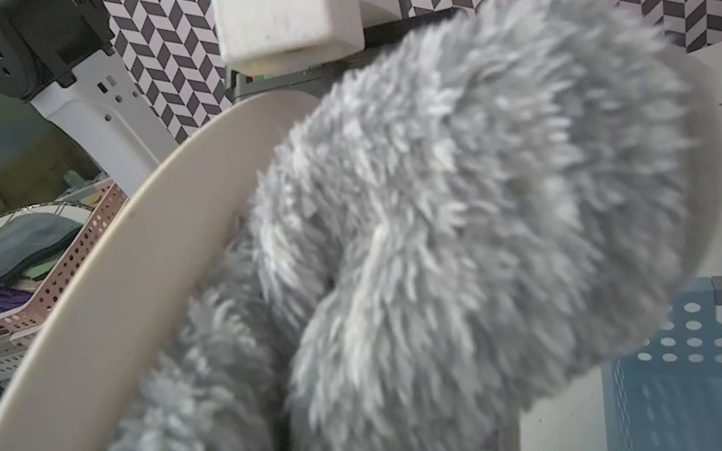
Estimate the real-world distance between the spot at [304, 395] and the spot at [207, 106]. Measure in centimetres. 68.8 cm
Estimate the real-world distance between the spot at [177, 29] and the spot at [181, 29]. Measure in centimetres. 0.6 cm
Estimate the real-world distance between the spot at [310, 389] and the spot at [275, 424]. Measure in centimetres. 0.7 cm
What's the range from the camera to the spot at [275, 424], in centimetres? 6.9 cm
From where this photo was taken, how far away is the spot at [63, 40], in centimetres? 29.9 cm
please estimate depth for the spot at [304, 395]
Measure in centimetres. 6.8 cm
What depth would a depth sensor at the camera report for the spot at [181, 29], in centimetres? 60.6 cm
Find which of the spot at [207, 106] and the spot at [310, 389] lies farther from the camera. the spot at [207, 106]
